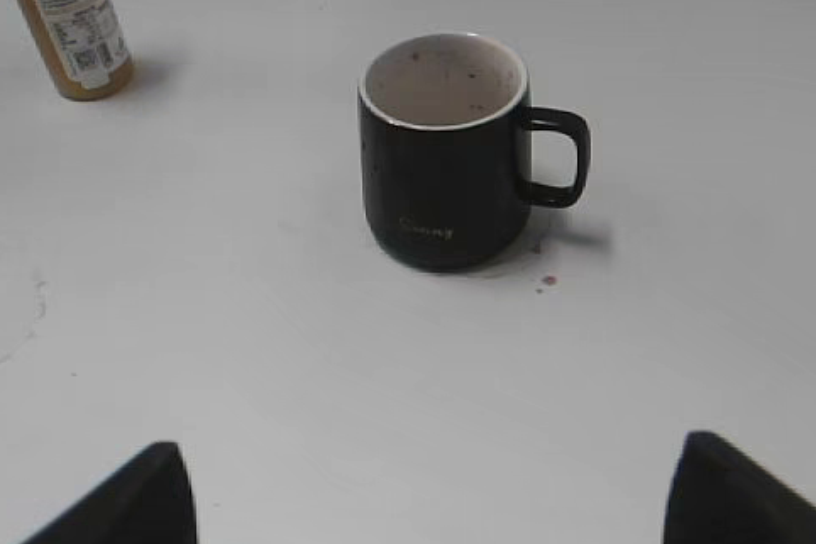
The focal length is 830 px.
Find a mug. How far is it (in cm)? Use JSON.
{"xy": [461, 200], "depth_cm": 39.4}
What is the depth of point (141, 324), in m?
0.414
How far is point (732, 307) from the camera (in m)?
0.414
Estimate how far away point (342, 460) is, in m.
0.364
